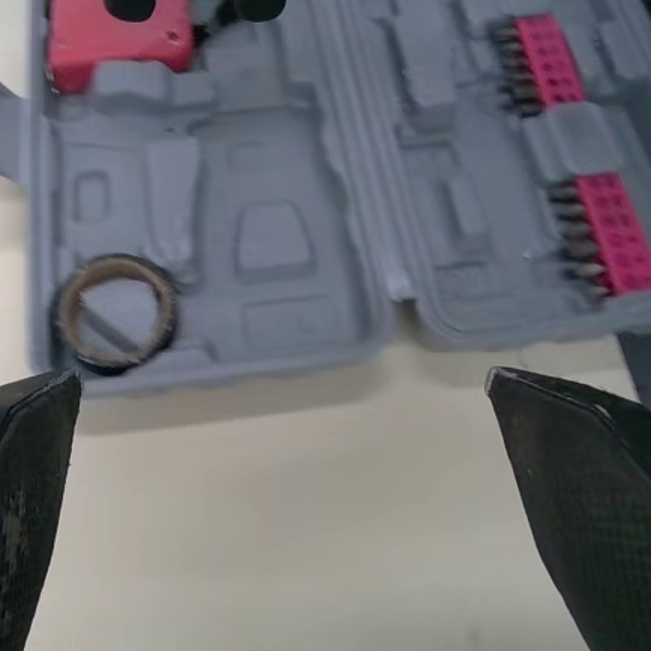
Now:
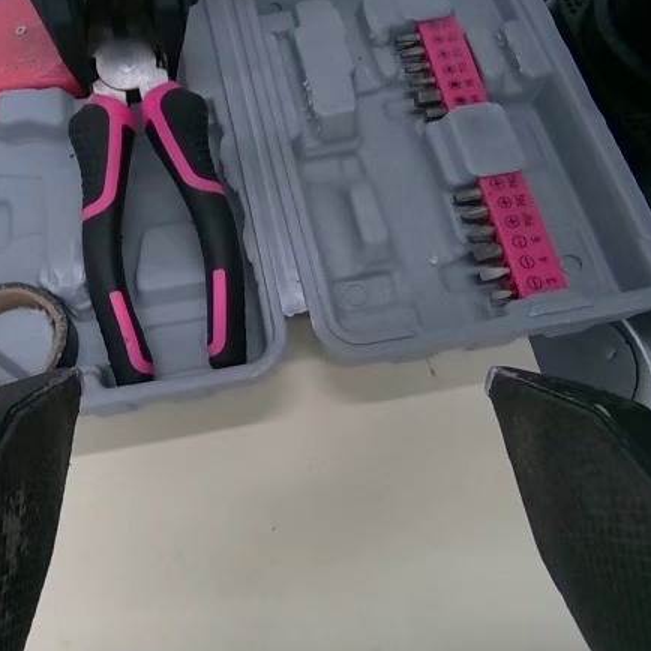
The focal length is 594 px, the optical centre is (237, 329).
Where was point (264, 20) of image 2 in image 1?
[364, 6]
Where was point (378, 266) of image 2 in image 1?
[474, 256]
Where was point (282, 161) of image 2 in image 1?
[385, 148]
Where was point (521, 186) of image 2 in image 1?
[617, 187]
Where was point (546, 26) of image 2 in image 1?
[644, 29]
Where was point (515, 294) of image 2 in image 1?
[610, 291]
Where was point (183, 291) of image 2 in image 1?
[285, 271]
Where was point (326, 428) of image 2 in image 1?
[422, 410]
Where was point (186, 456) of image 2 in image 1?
[287, 431]
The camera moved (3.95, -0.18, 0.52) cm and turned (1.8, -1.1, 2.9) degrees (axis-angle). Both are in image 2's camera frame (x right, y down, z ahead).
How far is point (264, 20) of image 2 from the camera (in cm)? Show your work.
Match in image 1: (364, 6)
Lens distortion: small
Without the rotation = (364, 6) rotated by (-1.8, 1.1, -2.9) degrees = (358, 22)
Shift in x = 358 - 264 = 94 px
Pixels from centre = 358 - 237 = 121 px
Depth = (focal length * move right - pixels from centre * move ahead) / shift = (594 * 3.95 - 121 * 0.52) / 94 = (2346.3 - 62.92) / 94 = 2283.38 / 94 = 24.3 cm
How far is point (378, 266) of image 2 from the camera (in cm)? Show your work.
Match in image 1: (474, 256)
Lens distortion: small
Without the rotation = (474, 256) rotated by (-1.8, 1.1, -2.9) degrees = (483, 262)
Shift in x = 483 - 378 = 105 px
Pixels from centre = 483 - 237 = 246 px
Depth = (focal length * move right - pixels from centre * move ahead) / shift = (594 * 3.95 - 246 * 0.52) / 105 = (2346.3 - 127.92) / 105 = 2218.38 / 105 = 21.1 cm
